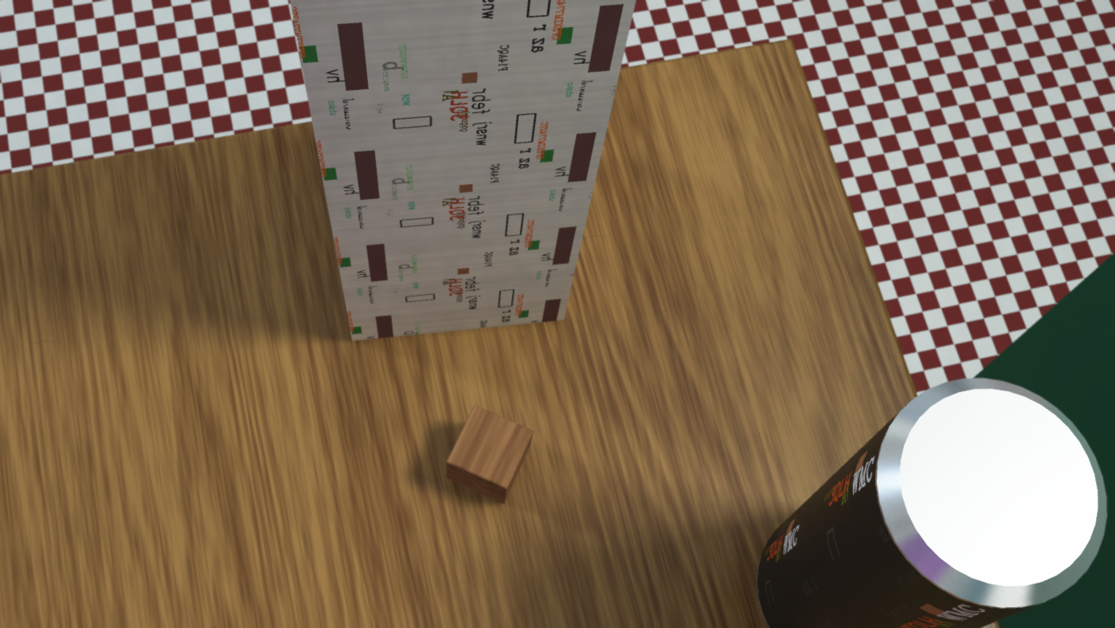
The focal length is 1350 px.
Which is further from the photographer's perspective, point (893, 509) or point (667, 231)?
point (667, 231)

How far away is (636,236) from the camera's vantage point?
18.30 inches

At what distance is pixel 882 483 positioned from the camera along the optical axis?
0.302 metres

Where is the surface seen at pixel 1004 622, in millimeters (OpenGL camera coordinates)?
(387, -266, -1165)

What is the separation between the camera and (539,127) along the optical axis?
325 millimetres

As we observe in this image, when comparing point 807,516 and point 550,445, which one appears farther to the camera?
point 550,445

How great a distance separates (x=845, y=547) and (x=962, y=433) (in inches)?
1.74

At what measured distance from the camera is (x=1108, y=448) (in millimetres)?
948

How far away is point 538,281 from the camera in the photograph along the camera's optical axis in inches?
16.38

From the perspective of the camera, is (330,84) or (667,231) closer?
(330,84)

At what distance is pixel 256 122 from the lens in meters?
1.474

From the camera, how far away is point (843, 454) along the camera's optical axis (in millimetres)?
441

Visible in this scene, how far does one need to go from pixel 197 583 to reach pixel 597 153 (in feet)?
0.606

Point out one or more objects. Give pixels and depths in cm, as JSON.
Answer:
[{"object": "cube", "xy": [488, 453], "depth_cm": 41.1}]

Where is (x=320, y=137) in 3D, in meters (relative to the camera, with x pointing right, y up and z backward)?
(-0.056, 0.041, -0.315)

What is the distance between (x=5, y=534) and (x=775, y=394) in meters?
0.247

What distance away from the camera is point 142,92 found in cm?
147.7

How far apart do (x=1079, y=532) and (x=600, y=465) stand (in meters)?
0.170
